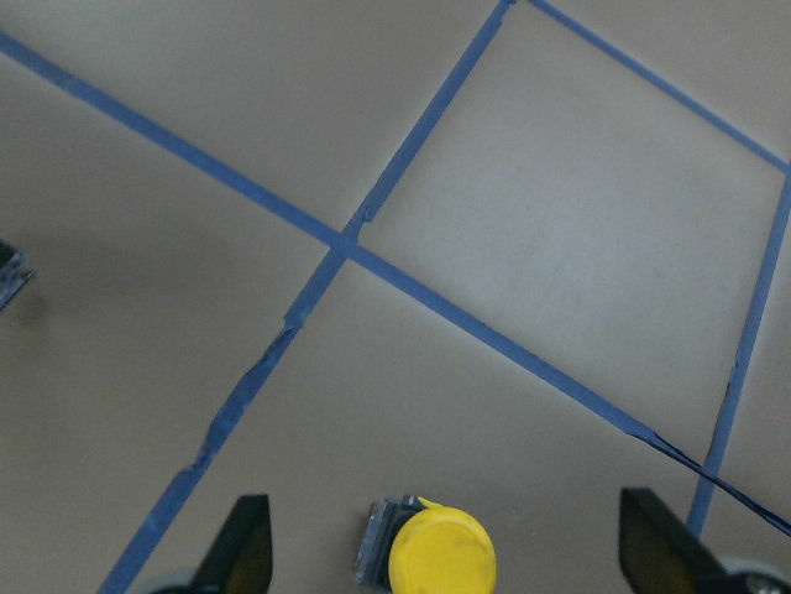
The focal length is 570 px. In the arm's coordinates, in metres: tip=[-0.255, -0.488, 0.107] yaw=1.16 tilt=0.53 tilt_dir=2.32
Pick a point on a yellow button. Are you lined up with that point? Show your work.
Yellow button: pixel (443, 551)
Going straight down, the gripper lands at: (374, 517)
Offset right in the image ≈ 0.015 m
Offset up in the image ≈ -0.012 m
Image right, in the arm's axes = (cos(yaw), sin(yaw)) = (cos(1.16), sin(1.16)) = (0.399, 0.917)
Image up, in the arm's axes = (-sin(yaw), cos(yaw)) = (-0.917, 0.399)
Move = offset right × image right + offset up × image up = 0.015 × (0.399, 0.917) + (-0.012) × (-0.917, 0.399) = (0.017, 0.009) m
Goal = tip + move = (-0.255, -0.488) + (0.017, 0.009) = (-0.238, -0.479) m
Length of the move = √(0.017² + 0.009²) = 0.019 m
Lined up (within 0.02 m)? 0.019 < 0.02, so yes
